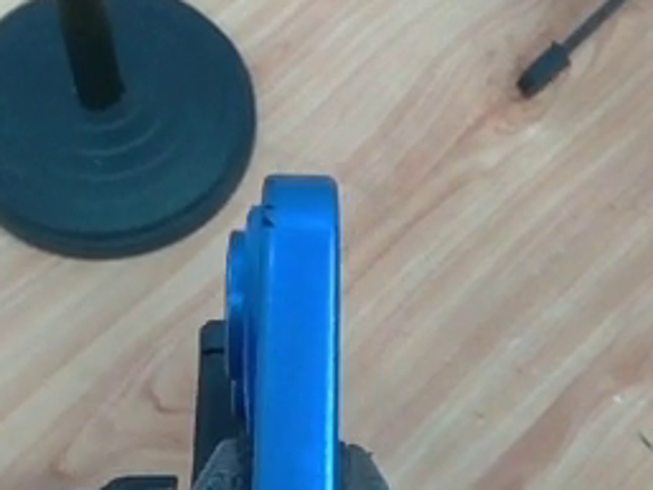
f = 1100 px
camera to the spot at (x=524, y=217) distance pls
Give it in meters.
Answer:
Depth: 0.42 meters.
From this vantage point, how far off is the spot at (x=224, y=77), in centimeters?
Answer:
The depth is 42 centimeters.
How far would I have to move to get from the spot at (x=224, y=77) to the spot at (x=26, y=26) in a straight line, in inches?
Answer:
Close to 3 inches.
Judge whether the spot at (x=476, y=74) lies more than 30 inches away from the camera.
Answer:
no
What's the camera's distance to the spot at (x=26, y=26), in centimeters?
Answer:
Estimated at 41 centimeters.
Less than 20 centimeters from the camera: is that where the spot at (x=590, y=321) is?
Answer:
no
